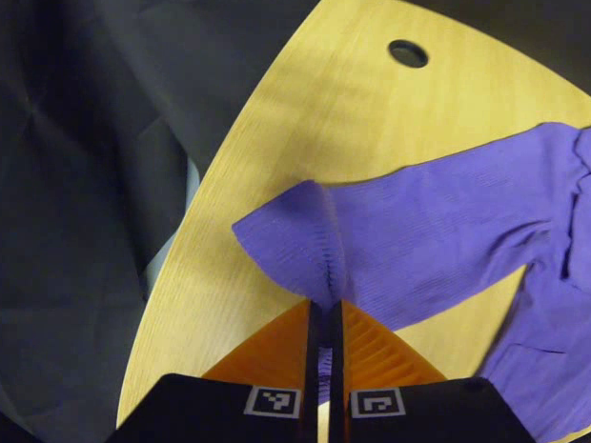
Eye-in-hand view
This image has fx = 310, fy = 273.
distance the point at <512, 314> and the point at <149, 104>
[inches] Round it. 31 inches
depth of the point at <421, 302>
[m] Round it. 0.25 meters
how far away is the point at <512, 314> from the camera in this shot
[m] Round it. 0.25 meters
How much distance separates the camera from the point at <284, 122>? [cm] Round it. 29 centimeters
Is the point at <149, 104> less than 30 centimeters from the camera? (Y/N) N
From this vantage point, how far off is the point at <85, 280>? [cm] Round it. 51 centimeters
